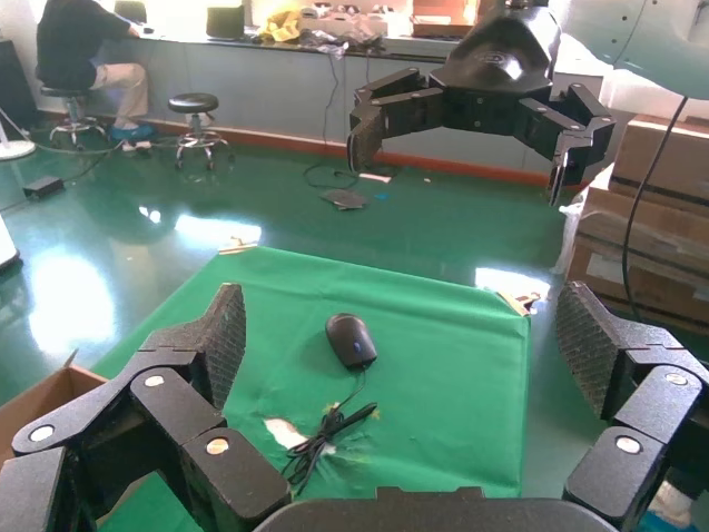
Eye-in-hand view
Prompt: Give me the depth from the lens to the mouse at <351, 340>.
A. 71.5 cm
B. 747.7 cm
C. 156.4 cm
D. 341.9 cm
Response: A.

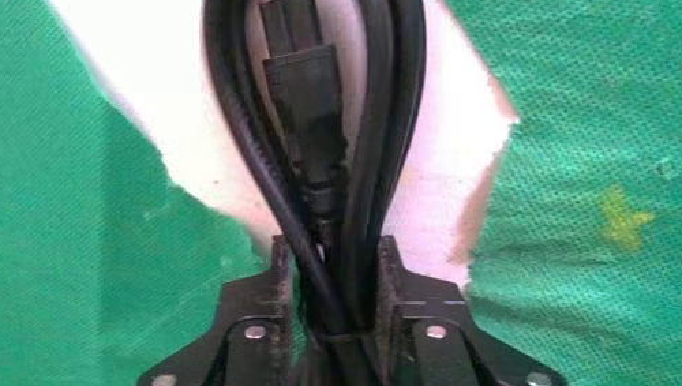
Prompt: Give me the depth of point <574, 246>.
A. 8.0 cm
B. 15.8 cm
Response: B.

